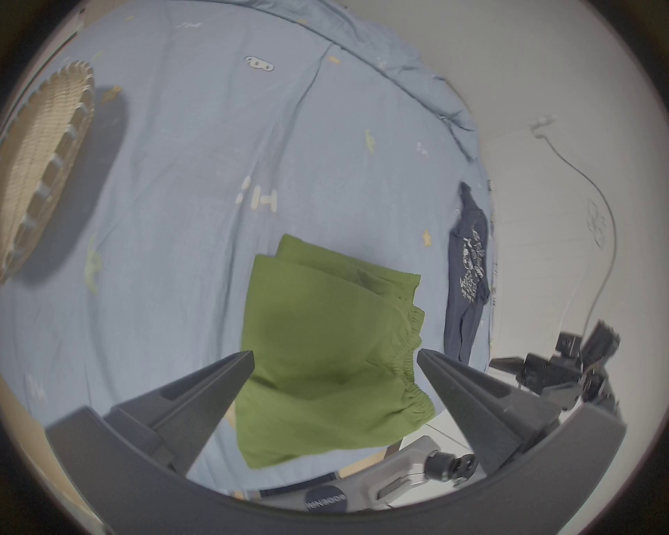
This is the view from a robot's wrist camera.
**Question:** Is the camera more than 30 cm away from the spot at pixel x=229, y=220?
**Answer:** No

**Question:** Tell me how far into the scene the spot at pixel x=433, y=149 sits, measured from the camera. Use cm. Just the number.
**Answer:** 42.5

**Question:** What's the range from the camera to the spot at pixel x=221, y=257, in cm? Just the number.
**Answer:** 16.1

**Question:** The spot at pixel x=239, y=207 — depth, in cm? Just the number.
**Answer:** 17.2

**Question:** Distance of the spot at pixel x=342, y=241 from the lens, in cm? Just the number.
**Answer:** 23.9

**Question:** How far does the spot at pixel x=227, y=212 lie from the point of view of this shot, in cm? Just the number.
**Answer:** 16.6

